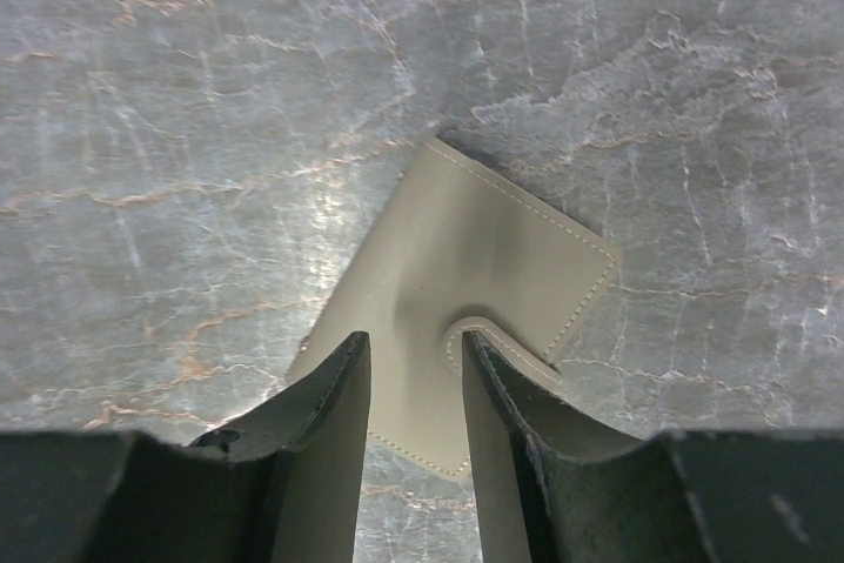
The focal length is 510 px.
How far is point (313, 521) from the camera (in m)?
0.070
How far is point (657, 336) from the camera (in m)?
0.184
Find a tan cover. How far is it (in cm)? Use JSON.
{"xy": [473, 261], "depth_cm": 18.2}
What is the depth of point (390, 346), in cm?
19.1
